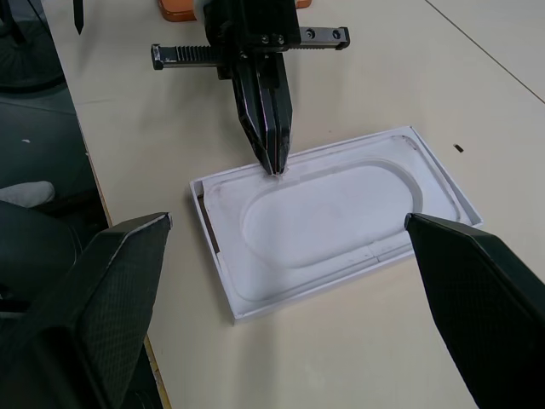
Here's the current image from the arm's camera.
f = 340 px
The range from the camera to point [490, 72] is 34.1 centimetres.
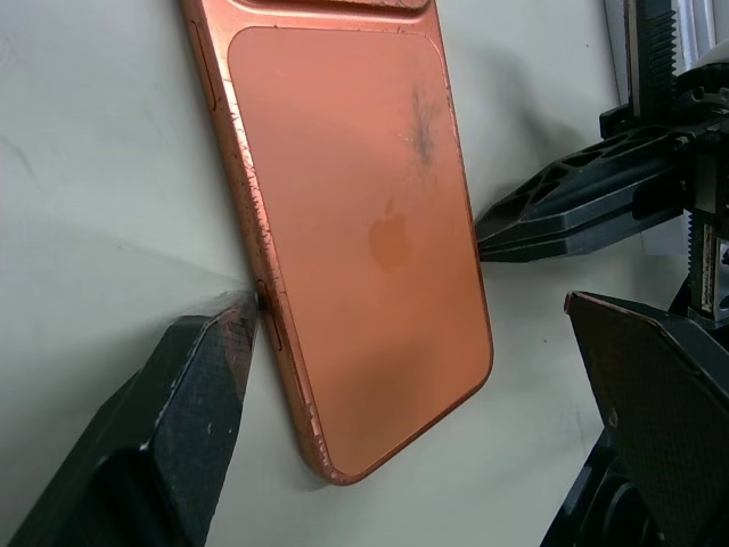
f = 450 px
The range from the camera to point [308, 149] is 9.5 centimetres.
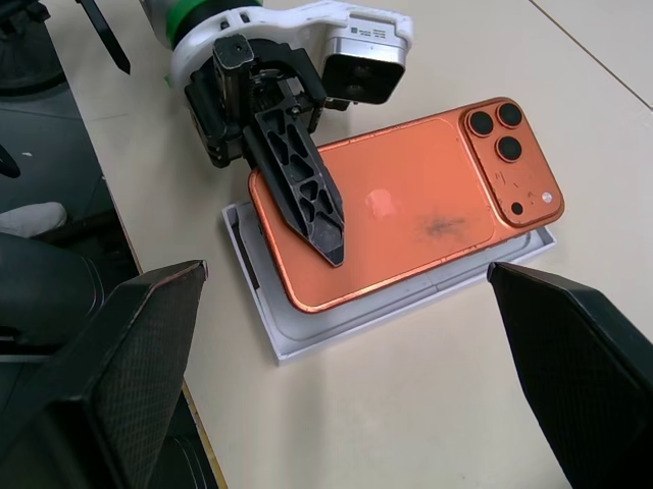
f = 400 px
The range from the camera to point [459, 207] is 21.3 centimetres.
